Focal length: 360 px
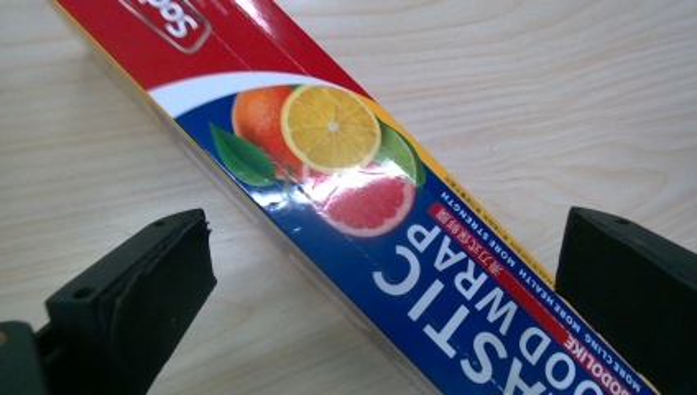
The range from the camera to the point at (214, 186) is 14.9 cm.
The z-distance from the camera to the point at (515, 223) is 17.6 cm.
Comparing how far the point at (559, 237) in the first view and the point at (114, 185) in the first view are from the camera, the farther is the point at (559, 237) in the first view.
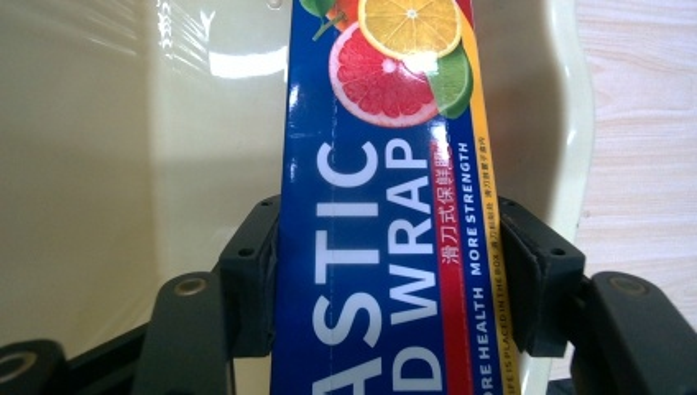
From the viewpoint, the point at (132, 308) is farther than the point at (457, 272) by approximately 12.1 cm.
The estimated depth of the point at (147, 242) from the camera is 20.7 cm.
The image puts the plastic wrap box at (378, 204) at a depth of 8.3 cm.
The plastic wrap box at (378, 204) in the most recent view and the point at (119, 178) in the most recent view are 15.1 cm apart.
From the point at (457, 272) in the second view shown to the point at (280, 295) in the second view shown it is 4.0 cm.
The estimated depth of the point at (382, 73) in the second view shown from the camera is 9.0 cm.
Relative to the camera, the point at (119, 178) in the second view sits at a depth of 17.4 cm.
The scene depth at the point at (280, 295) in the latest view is 7.8 cm.
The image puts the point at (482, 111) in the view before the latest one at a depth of 18.9 cm.
